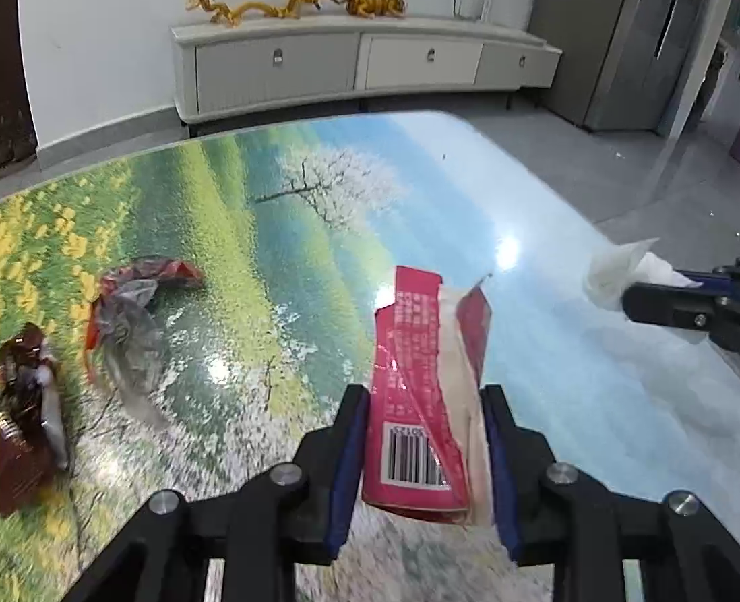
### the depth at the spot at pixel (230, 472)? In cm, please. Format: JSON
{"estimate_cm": 16.2}

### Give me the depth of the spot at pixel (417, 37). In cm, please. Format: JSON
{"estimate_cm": 134.0}

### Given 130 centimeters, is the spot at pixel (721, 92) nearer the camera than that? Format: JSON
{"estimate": false}

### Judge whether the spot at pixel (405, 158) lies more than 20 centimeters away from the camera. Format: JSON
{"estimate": true}

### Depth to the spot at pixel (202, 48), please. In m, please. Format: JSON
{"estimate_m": 1.013}

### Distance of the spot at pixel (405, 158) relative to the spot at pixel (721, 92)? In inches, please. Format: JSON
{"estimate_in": 162.4}

